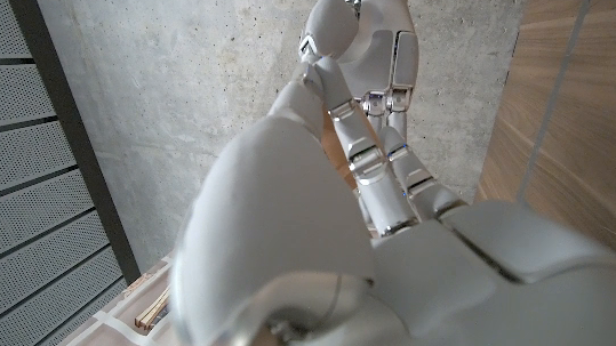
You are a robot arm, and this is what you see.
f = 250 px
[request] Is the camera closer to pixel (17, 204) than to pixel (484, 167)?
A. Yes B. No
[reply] B
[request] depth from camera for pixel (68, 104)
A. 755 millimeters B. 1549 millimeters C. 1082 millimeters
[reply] C
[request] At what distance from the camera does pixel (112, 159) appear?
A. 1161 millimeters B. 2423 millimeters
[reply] A
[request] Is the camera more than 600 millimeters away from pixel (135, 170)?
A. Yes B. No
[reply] A
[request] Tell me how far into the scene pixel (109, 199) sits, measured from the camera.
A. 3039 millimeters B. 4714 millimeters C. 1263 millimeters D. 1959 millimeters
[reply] C
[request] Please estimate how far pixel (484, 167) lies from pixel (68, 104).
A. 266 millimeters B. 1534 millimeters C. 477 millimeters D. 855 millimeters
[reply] B
